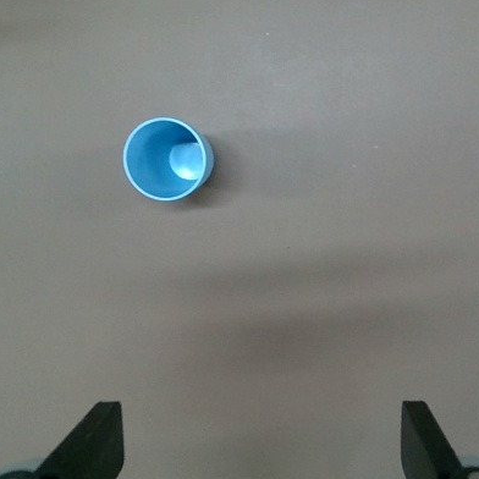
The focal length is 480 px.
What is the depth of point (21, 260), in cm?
57.4
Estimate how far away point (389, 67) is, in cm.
52.4
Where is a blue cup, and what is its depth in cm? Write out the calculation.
Position in the image: (169, 159)
Opposite edges: (135, 128), (195, 189)
Apparent size = sqrt((195 - 135)**2 + (189 - 128)**2) = 86 px
Physical size ~ 9.5 cm
Depth = focal length * physical size / apparent size = 480 * 9.5 / 86 = 53.0 cm
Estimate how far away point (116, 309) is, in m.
0.585
